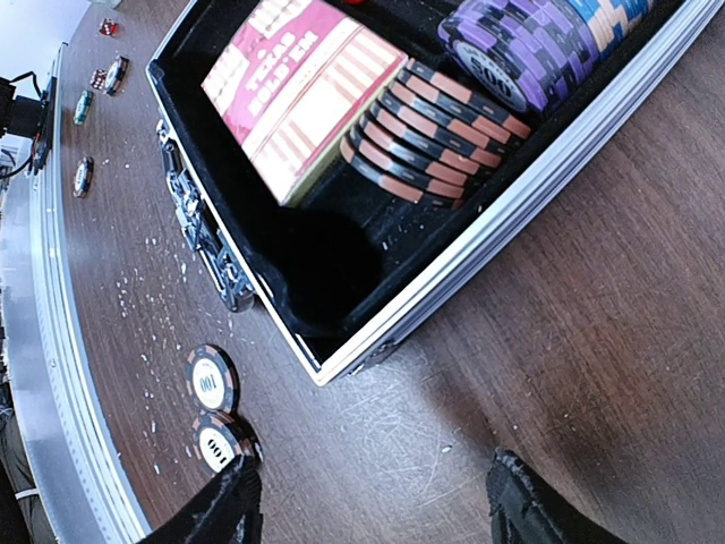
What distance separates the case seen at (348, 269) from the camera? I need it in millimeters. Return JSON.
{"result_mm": 129}
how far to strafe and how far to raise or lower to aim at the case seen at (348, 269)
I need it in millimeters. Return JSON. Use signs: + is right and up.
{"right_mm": -9, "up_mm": 35}
